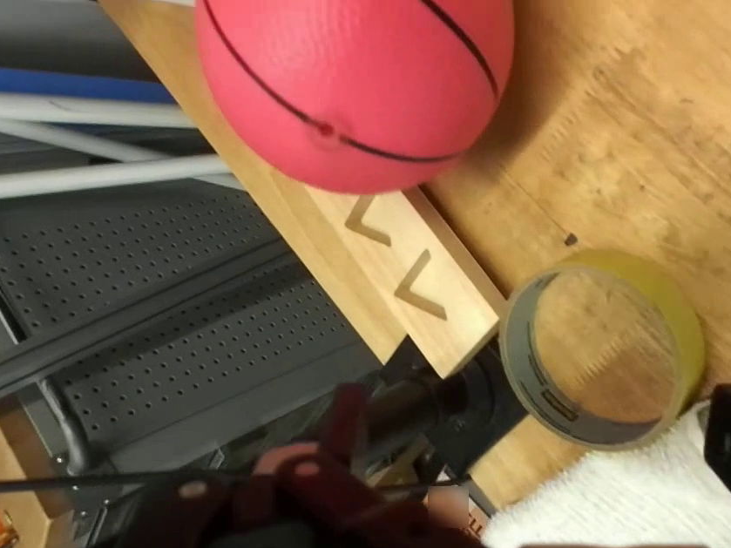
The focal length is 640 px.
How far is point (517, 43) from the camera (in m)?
0.269
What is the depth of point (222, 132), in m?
0.429
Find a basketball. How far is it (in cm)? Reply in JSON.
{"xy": [355, 88], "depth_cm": 20.3}
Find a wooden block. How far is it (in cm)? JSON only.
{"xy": [426, 278], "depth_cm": 31.4}
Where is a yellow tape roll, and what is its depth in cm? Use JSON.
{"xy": [603, 348], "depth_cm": 28.4}
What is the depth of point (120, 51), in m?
1.183
